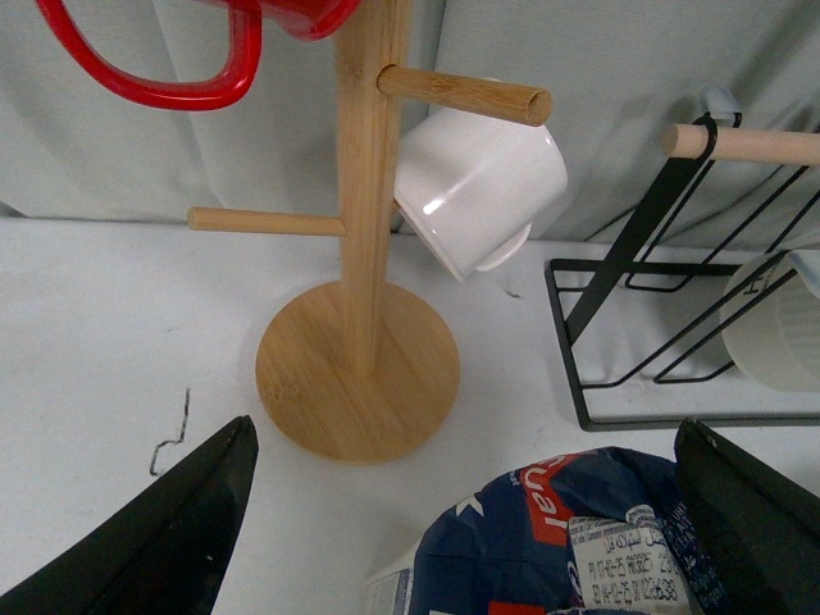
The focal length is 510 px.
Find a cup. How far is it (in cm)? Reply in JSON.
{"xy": [477, 176], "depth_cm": 20.9}
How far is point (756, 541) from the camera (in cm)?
8.0
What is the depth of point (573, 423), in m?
0.328
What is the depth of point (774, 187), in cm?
32.9
